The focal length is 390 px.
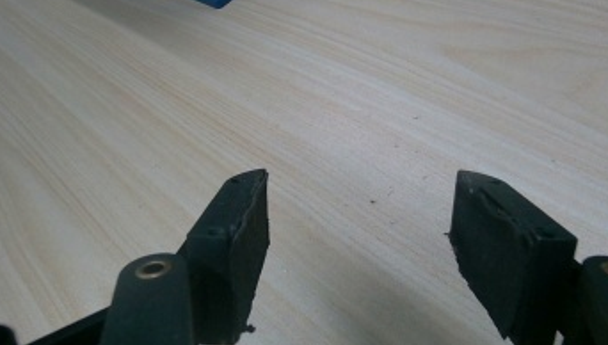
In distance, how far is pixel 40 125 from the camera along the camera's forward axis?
22.3cm

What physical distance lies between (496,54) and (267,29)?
0.124 m

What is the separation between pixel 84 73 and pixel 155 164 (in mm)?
102

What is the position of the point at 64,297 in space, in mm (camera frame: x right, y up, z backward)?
(-94, -50, -157)

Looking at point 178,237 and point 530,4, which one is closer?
point 178,237

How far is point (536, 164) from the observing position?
0.460ft

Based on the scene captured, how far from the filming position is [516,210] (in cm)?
7.2

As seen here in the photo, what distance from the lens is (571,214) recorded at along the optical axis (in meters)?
0.127

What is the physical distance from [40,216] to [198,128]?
82 mm

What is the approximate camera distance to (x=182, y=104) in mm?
205

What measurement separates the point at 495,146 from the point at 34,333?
7.50 inches

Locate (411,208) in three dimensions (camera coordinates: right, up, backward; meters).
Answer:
(0.040, -0.014, -0.143)

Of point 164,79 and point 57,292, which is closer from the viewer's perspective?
point 57,292

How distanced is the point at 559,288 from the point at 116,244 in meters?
0.159

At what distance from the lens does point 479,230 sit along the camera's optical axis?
81 millimetres

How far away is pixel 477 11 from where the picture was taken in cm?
19.3

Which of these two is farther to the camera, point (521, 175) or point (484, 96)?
point (484, 96)

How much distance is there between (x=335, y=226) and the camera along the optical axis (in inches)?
5.76

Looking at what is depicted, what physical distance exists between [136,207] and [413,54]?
148mm

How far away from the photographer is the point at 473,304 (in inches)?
4.72

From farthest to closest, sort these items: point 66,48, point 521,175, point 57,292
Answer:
point 66,48 > point 57,292 > point 521,175

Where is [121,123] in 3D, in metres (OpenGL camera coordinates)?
(-0.095, 0.026, -0.208)

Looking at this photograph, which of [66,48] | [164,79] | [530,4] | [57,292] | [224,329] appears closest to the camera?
[224,329]
